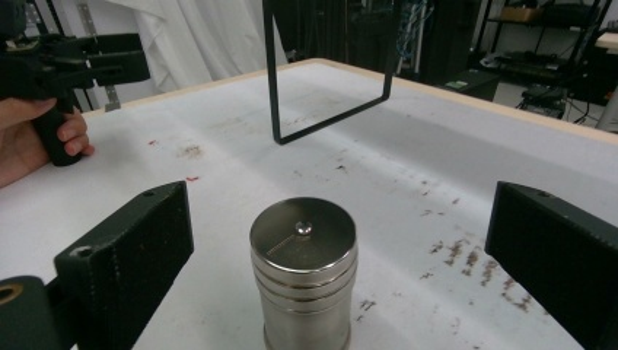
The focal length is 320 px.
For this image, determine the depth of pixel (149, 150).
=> Estimated at 0.331m.
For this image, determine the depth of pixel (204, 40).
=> Estimated at 1.646m.
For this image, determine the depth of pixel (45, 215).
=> Estimated at 0.248m.
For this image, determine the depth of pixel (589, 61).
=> Estimated at 2.039m.
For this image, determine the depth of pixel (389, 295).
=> Estimated at 0.185m.
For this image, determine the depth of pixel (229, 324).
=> Estimated at 0.171m.
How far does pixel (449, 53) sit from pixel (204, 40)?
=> I get 1.624m.
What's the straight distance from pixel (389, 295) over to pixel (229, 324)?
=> approx 0.092m
